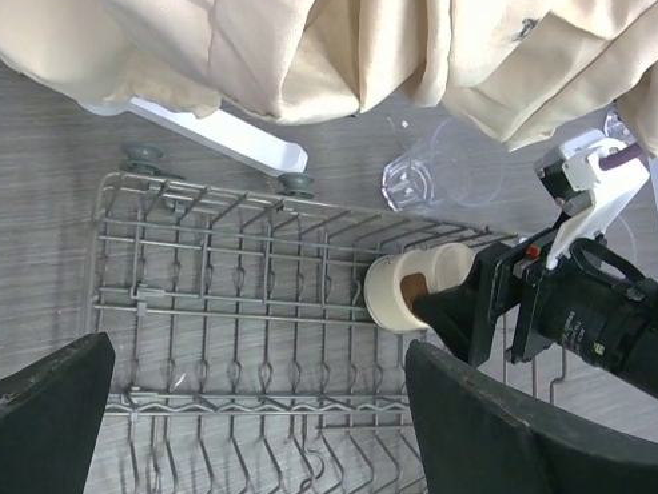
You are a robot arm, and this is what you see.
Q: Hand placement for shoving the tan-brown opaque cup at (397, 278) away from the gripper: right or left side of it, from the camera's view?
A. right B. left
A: B
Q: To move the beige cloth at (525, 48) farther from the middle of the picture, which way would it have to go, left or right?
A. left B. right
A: B
